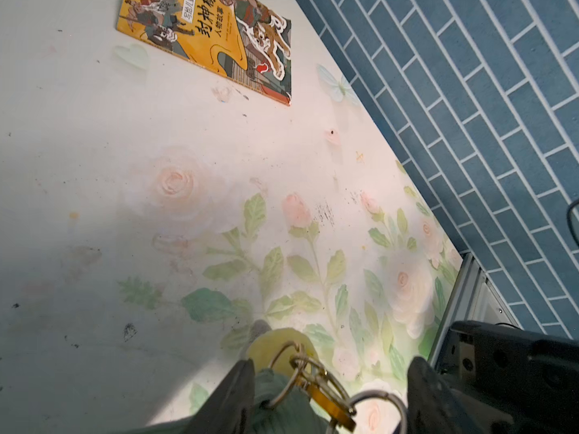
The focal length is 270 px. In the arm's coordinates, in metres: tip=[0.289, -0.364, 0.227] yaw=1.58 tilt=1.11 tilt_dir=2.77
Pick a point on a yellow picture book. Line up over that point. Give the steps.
Yellow picture book: pixel (186, 10)
Where the gripper would land: (188, 369)
Gap right in the image ≈ -0.101 m
Gap up in the image ≈ 0.397 m
Image right, in the arm's axes = (cos(yaw), sin(yaw)) = (cos(1.58), sin(1.58)) = (-0.009, 1.000)
Image up, in the arm's axes = (-sin(yaw), cos(yaw)) = (-1.000, -0.009)
Move = gap right · image right + gap up · image up = -0.101 · (-0.009, 1.000) + 0.397 · (-1.000, -0.009) = (-0.396, -0.105) m
New position = tip + move = (0.289, -0.364) + (-0.396, -0.105) = (-0.107, -0.469) m
Distance to move = √((-0.396)² + (-0.105)²) = 0.410 m
Lined up before the move (within 0.02 m)? 0.410 ≥ 0.02, so no
